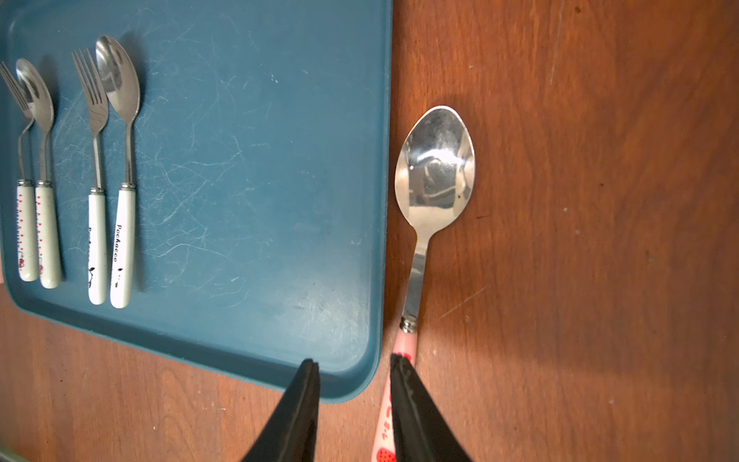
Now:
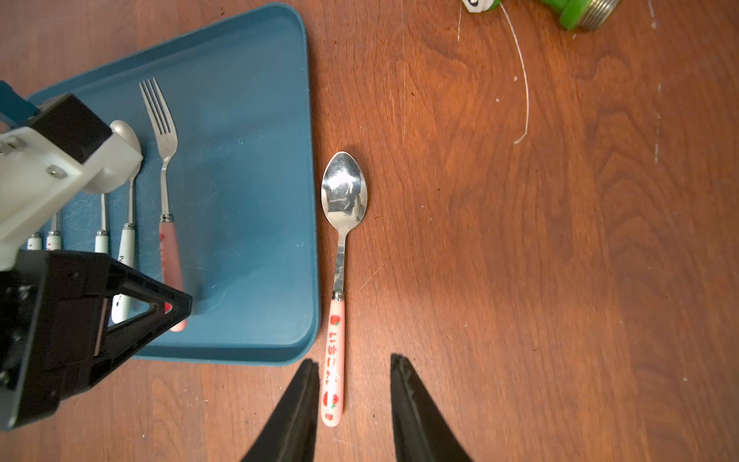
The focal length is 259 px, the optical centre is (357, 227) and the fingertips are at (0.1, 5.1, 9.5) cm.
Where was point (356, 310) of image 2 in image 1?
[432, 346]
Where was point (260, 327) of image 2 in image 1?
[292, 340]
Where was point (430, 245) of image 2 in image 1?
[569, 273]
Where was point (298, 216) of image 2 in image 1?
[357, 198]
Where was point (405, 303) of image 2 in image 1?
[511, 351]
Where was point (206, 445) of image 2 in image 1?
[223, 457]
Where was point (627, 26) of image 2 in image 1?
out of view
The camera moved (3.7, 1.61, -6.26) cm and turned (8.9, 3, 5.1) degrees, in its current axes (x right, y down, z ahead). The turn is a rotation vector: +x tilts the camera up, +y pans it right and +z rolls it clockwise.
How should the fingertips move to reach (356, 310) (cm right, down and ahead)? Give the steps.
Same point in image 1: (432, 346)
Lens distortion: small
With the camera's turn undone = (432, 346) rotated by (-8.9, -3, -5.1) degrees = (436, 389)
Disparity in x = 436 - 356 = 80 px
Pixels from centre = 436 - 357 = 79 px
Depth = (focal length * move right - pixels from centre * move ahead) / disparity = (259 * 3.7 - 79 * (-6.26)) / 80 = (958.3 - (-494.54)) / 80 = 1452.84 / 80 = 18.2 cm
Right of the camera: about -0.1 cm
Down from the camera: about 5.4 cm
From the fingertips = (right, down, depth) - fingertips = (-0.1, 5.4, 18.2) - (0.1, 5.1, 9.5) = (-0.2, 0.3, 8.7) cm
Between the fingers? no
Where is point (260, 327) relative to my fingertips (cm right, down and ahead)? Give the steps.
Same point in image 1: (292, 340)
Lens distortion: small
With the camera's turn undone = (292, 340) rotated by (-8.9, -3, -5.1) degrees = (284, 401)
Disparity in y = 401 - 327 = 74 px
Pixels from centre = 401 - 227 = 174 px
Depth = (focal length * move down - pixels from centre * move ahead) / disparity = (259 * 1.61 - 174 * (-6.26)) / 74 = (416.99 - (-1089.24)) / 74 = 1506.23 / 74 = 20.4 cm
Right of the camera: about -7.6 cm
Down from the camera: about 7.3 cm
From the fingertips = (right, down, depth) - fingertips = (-7.6, 7.3, 20.4) - (0.1, 5.1, 9.5) = (-7.7, 2.2, 10.9) cm
Between the fingers? no
